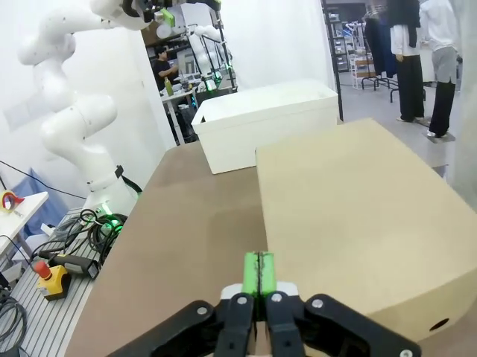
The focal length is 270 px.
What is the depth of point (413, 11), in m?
1.943
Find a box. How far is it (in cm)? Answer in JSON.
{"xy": [232, 124], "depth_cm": 60.6}
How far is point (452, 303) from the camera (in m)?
0.177
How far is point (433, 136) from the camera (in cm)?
235.1
